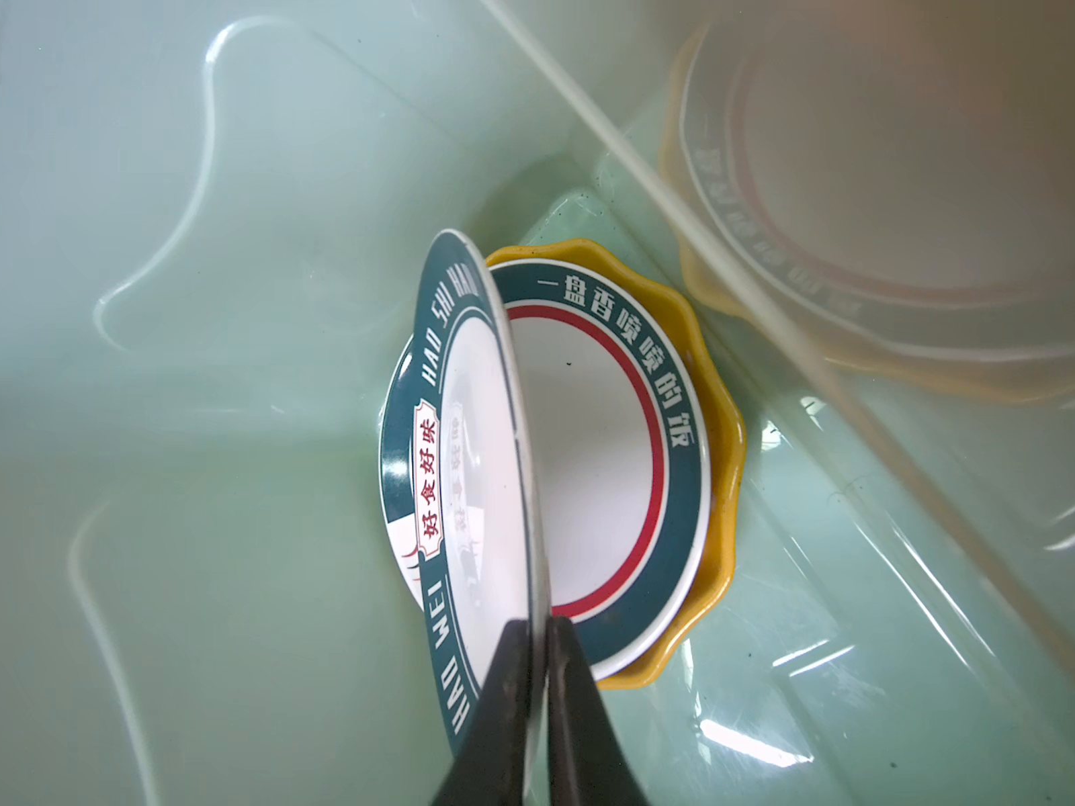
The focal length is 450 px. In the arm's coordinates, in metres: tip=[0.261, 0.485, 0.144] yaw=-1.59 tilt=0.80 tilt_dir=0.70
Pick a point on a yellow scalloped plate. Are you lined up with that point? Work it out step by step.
Yellow scalloped plate: at (717, 489)
Spot straight below the gripper: (666, 547)
Gap right in the image: about 0.019 m
Gap up in the image: about 0.021 m
Image right, in the arm's axes = (cos(yaw), sin(yaw)) = (cos(-1.59), sin(-1.59)) = (-0.019, -1.000)
Image up, in the arm's axes = (-sin(yaw), cos(yaw)) = (1.000, -0.019)
Move = gap right * image right + gap up * image up = 0.019 * (-0.019, -1.000) + 0.021 * (1.000, -0.019) = (0.021, -0.019) m
New position = tip + move = (0.261, 0.485) + (0.021, -0.019) = (0.282, 0.466) m
Length of the move = sqrt(0.021^2 + (-0.019)^2) = 0.028 m
Lined up (within 0.02 m)? 0.028 >= 0.02, so no
